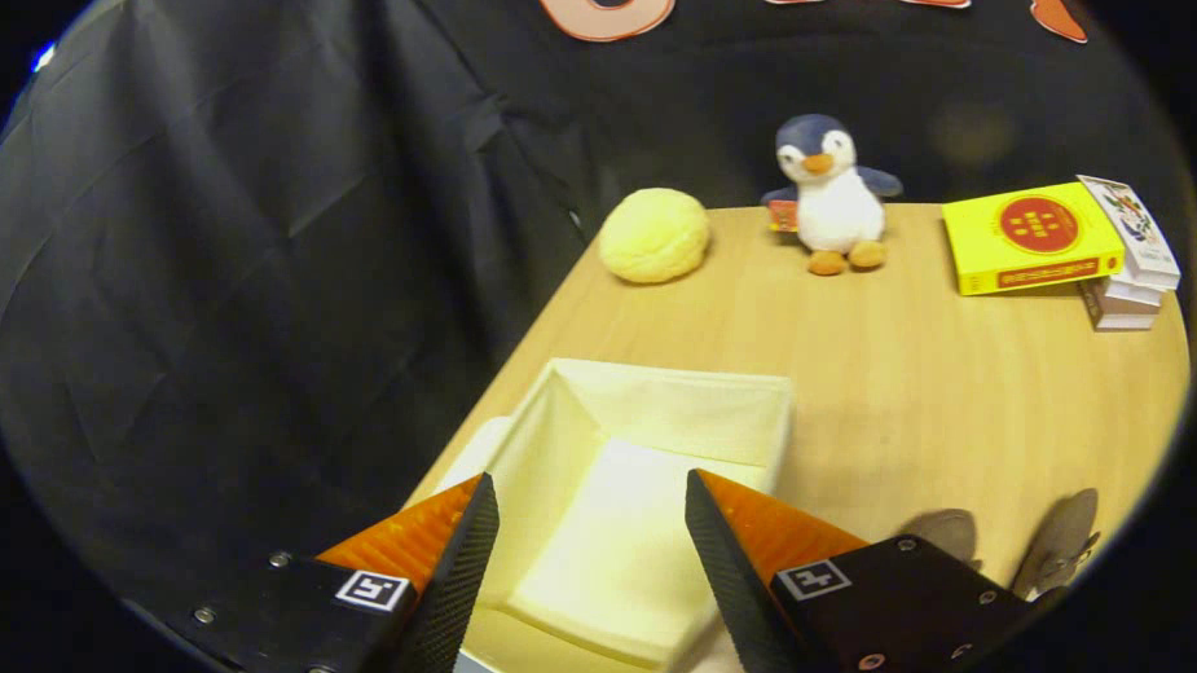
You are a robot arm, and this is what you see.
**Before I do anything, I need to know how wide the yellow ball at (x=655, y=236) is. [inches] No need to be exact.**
About 6 in

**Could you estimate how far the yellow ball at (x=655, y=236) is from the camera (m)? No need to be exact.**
About 0.57 m

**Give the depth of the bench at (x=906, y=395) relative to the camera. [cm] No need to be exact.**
About 32 cm

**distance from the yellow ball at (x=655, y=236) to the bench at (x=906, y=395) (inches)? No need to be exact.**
About 15 in

